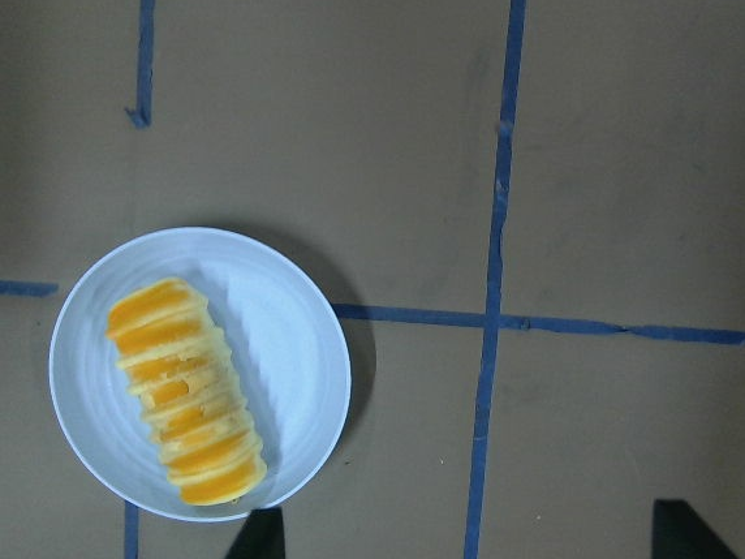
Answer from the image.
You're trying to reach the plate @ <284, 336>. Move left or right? left
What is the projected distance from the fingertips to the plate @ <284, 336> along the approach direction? 26 centimeters
